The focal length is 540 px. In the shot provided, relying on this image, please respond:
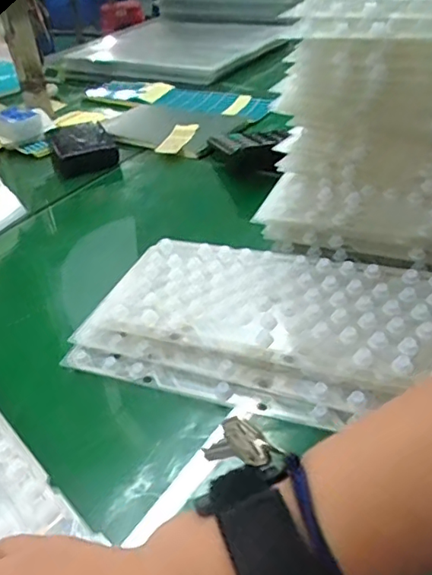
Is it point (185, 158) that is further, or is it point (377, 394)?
point (185, 158)

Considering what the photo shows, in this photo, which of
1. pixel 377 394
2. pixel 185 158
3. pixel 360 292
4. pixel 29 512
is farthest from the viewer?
pixel 185 158

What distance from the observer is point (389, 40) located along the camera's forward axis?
366mm

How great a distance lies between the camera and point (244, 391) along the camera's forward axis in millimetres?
379

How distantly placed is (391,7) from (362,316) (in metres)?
0.211

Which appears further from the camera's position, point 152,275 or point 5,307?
point 5,307

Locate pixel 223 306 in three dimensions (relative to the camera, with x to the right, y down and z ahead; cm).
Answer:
(0.6, 1.4, 41.6)

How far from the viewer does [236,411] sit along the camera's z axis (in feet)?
1.221

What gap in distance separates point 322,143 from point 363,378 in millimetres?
207

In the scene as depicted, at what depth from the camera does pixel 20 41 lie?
77.3 centimetres

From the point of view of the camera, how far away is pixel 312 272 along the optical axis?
1.460ft

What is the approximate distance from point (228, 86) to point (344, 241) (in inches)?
21.43

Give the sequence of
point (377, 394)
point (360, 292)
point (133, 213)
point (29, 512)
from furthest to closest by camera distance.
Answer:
1. point (133, 213)
2. point (360, 292)
3. point (377, 394)
4. point (29, 512)

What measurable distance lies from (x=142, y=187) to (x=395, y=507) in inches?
26.34

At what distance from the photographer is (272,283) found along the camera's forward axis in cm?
43.7

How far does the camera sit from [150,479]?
13.12 inches

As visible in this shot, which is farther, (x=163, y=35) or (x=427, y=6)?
(x=163, y=35)

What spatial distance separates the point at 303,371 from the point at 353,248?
149mm

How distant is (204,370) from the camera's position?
0.393 metres

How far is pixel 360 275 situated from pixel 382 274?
1.7cm

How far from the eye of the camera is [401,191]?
0.450 meters

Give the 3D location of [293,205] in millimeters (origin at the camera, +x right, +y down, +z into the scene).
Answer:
(66, -71, 474)

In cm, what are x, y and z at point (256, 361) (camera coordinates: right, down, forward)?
(2.8, 5.2, 38.2)
